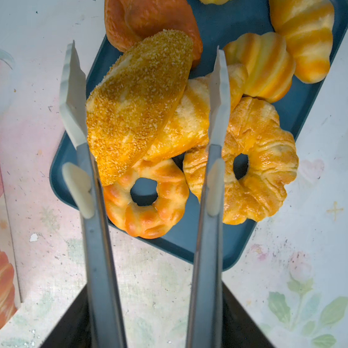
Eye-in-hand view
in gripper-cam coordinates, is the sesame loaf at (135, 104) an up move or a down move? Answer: up
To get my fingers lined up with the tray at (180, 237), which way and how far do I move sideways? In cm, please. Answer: right 4.3 cm
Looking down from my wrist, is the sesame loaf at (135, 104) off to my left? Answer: yes
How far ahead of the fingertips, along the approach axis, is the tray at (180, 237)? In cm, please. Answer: 15.6 cm
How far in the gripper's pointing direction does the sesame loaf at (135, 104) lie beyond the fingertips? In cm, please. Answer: 11.6 cm
